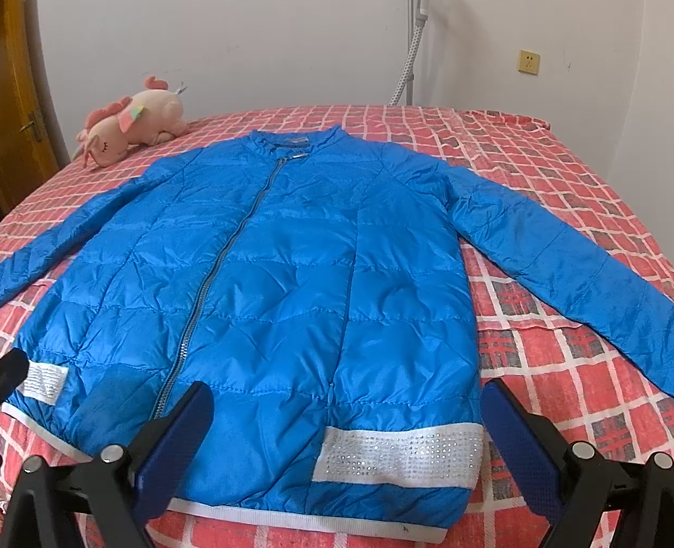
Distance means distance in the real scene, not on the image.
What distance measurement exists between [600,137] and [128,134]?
1.74 meters

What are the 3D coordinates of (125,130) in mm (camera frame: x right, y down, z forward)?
(-511, -349, 624)

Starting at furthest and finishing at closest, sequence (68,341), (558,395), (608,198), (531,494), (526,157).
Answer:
(526,157)
(608,198)
(68,341)
(558,395)
(531,494)

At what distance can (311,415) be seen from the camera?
189 mm

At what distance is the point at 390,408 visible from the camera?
0.644 feet

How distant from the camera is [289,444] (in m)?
0.17

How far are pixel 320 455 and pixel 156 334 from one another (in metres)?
0.16

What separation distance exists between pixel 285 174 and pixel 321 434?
374 mm

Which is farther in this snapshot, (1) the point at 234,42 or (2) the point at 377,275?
(1) the point at 234,42

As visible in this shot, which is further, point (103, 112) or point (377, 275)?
point (103, 112)

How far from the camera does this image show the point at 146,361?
8.60 inches

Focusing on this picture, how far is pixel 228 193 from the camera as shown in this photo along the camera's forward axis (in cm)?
41.9

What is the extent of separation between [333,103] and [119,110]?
2.604 ft

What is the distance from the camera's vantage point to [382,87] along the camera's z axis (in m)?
1.09

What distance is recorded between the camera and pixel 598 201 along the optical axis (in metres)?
0.42

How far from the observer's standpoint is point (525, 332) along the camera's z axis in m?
0.25

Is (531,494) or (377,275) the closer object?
(531,494)

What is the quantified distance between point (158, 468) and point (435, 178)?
0.40 m

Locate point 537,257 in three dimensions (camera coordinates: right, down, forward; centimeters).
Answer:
(21.1, -2.0, 30.4)

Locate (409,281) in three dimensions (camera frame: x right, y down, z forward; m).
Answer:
(0.062, 0.006, 0.278)

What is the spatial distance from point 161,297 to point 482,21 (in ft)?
4.27

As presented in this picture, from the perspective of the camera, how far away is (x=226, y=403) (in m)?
0.20

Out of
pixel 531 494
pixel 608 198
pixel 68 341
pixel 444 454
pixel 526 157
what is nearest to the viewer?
pixel 531 494
